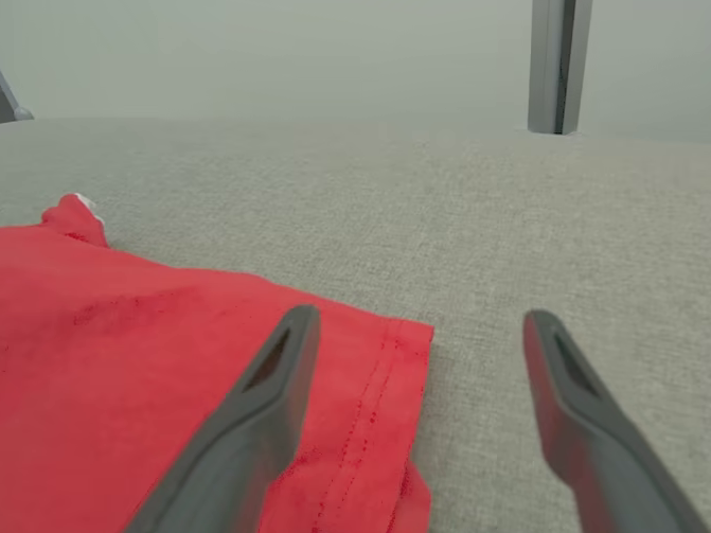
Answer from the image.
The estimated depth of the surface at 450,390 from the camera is 0.189 m.
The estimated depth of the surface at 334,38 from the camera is 0.727 m.
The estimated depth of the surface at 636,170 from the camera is 0.314 m.
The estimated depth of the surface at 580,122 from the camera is 0.646 m.
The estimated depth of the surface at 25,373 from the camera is 0.183 m.
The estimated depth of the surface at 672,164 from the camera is 0.316 m.
